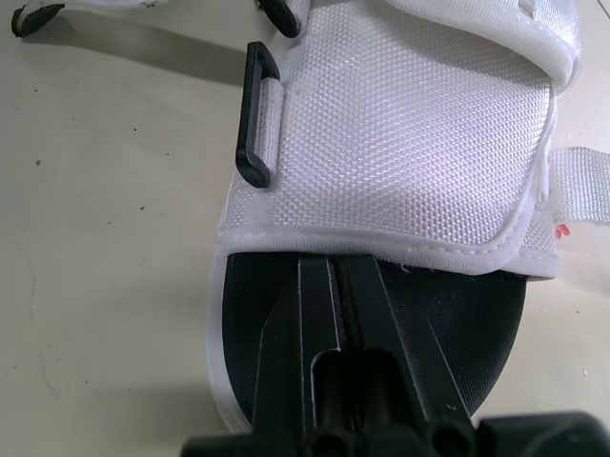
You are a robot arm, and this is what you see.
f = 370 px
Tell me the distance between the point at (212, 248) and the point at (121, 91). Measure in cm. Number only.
7.4

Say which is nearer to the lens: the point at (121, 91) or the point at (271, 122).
point at (271, 122)

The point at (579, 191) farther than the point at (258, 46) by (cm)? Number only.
2.2

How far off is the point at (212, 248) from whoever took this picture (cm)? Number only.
11.1

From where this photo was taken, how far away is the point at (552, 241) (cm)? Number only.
11.8

